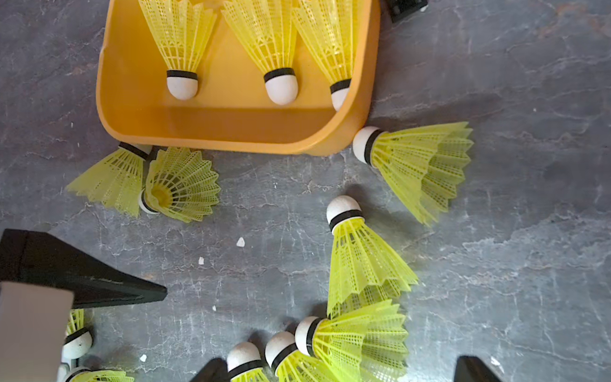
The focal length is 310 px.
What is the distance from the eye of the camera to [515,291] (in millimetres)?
192

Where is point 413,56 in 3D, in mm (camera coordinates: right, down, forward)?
(86, -98, 240)

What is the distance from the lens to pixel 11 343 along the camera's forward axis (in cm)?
10.9

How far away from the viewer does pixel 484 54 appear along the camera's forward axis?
216 millimetres

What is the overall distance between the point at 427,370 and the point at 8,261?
252 millimetres

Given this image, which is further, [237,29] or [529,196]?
[237,29]

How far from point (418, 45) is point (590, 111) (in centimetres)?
12.5

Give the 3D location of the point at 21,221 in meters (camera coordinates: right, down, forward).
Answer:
(-0.367, 0.039, 0.456)

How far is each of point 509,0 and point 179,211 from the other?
30.8 centimetres

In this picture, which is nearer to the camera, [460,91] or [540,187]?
[540,187]

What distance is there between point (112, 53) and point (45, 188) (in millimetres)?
235

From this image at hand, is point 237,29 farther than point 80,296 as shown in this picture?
Yes

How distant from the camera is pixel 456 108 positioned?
0.727 ft

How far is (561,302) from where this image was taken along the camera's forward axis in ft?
0.59

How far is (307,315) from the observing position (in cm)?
25.9

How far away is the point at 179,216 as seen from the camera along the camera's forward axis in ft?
0.97

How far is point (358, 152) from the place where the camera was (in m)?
0.23
